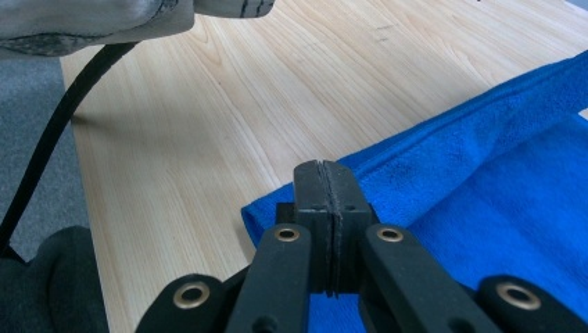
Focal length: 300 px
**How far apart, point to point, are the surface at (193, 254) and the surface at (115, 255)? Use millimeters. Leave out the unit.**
43

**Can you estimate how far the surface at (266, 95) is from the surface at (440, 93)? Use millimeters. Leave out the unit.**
157

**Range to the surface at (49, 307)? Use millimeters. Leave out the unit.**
196

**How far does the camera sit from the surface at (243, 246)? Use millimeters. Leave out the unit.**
177

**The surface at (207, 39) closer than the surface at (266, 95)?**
no

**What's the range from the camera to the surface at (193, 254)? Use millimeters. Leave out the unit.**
172

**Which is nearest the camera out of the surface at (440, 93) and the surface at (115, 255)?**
surface at (115, 255)

